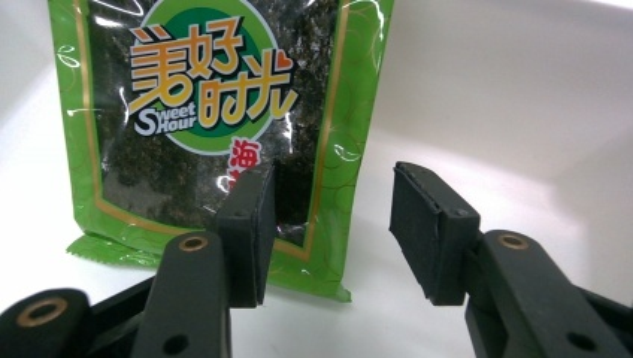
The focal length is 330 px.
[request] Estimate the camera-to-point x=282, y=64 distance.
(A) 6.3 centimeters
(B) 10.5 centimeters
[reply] (B) 10.5 centimeters
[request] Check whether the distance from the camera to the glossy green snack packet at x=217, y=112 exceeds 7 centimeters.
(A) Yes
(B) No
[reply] (A) Yes
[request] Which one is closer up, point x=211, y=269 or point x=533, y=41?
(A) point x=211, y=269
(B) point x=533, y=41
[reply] (A) point x=211, y=269
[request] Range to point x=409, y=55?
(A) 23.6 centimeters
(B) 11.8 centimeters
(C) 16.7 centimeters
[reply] (B) 11.8 centimeters
